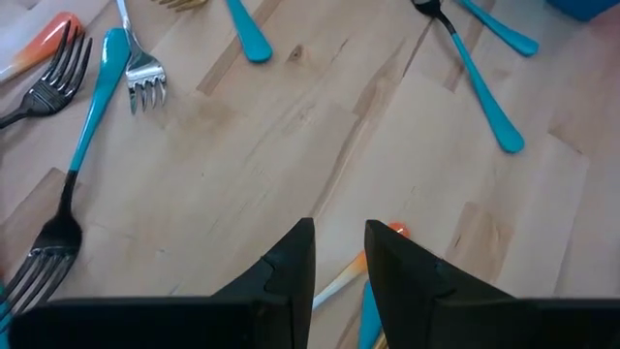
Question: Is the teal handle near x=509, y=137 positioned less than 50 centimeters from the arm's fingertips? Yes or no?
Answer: yes

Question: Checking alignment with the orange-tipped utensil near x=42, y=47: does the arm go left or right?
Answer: left

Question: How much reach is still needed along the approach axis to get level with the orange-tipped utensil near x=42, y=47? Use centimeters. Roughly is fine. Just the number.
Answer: 14

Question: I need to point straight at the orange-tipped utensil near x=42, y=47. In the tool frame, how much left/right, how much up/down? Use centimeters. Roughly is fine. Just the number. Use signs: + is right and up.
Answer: [-20, 7]

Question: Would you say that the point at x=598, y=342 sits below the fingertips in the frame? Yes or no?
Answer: yes

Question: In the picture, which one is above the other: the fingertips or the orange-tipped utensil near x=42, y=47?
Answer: the orange-tipped utensil near x=42, y=47

